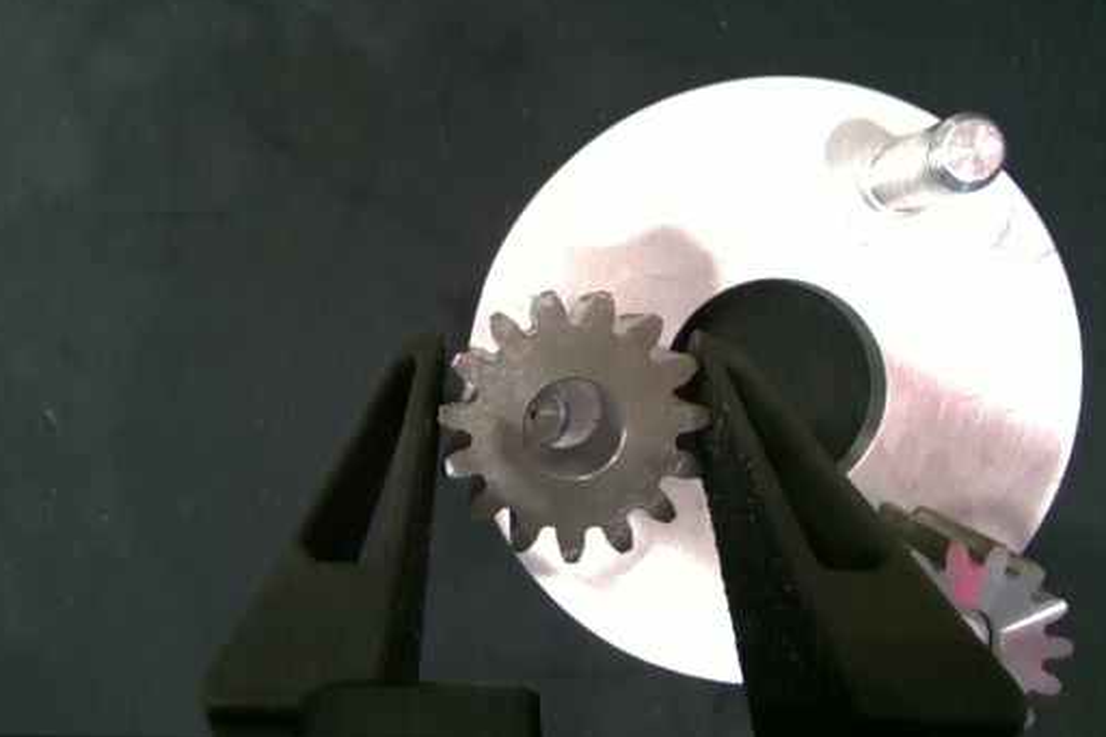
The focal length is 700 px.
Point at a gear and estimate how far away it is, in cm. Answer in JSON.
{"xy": [571, 411], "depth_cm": 11.9}
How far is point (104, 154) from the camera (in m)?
0.161
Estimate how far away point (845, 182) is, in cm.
15.1
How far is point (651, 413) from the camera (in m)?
0.108
